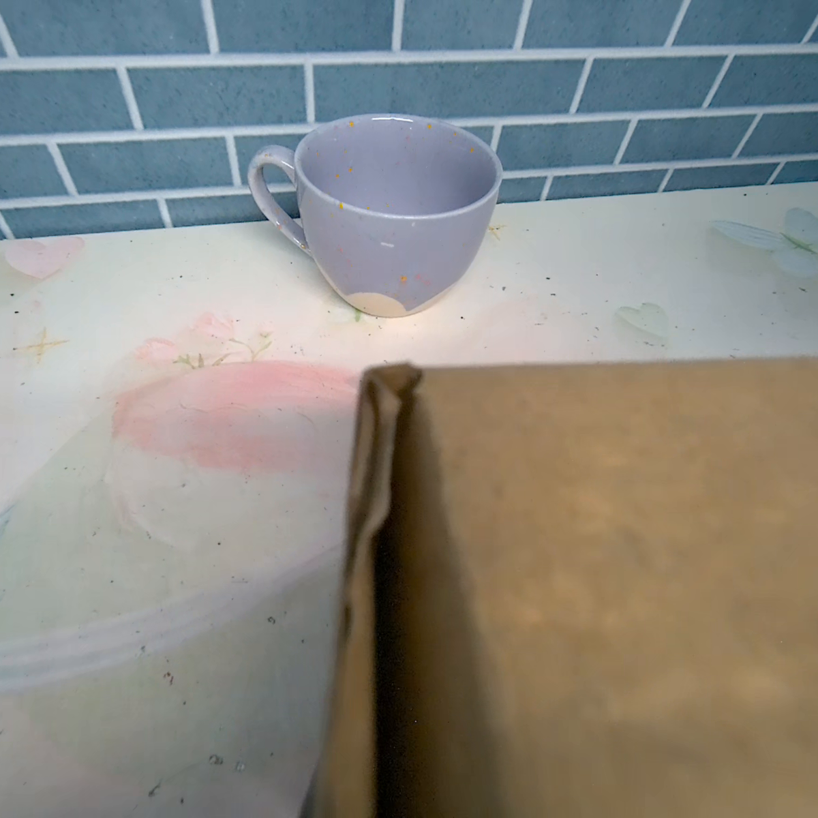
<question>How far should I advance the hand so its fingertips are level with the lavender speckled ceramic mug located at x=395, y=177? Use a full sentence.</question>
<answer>Along the tool axis, the lavender speckled ceramic mug located at x=395, y=177 sits beyond the tool tip by 29.6 cm.</answer>
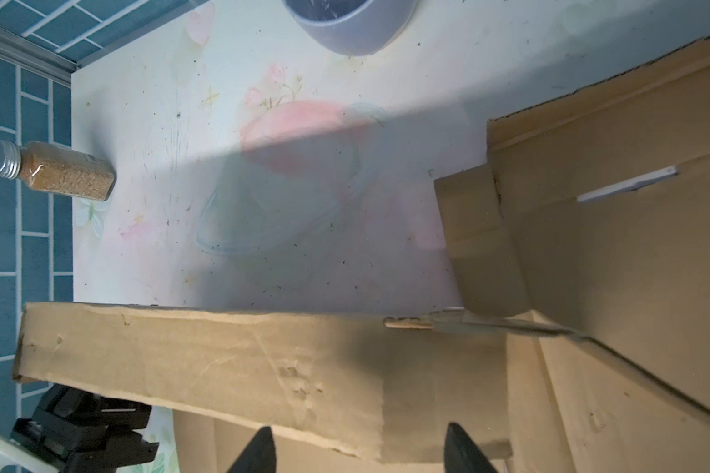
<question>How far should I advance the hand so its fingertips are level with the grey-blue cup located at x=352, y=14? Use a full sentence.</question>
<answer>Along the tool axis, the grey-blue cup located at x=352, y=14 sits beyond the tool tip by 21.4 cm.</answer>
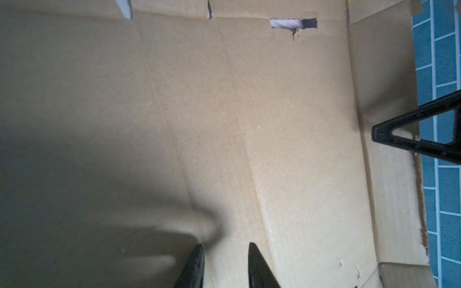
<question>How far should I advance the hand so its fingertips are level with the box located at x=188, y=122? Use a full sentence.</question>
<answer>Along the tool axis, the box located at x=188, y=122 sits beyond the tool tip by 3.6 cm.</answer>
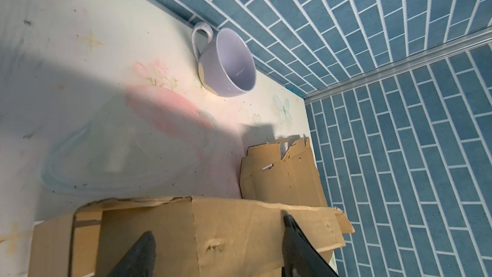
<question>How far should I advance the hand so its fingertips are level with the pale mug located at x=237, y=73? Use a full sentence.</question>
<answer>Along the tool axis, the pale mug located at x=237, y=73 sits beyond the tool tip by 36.8 cm.</answer>
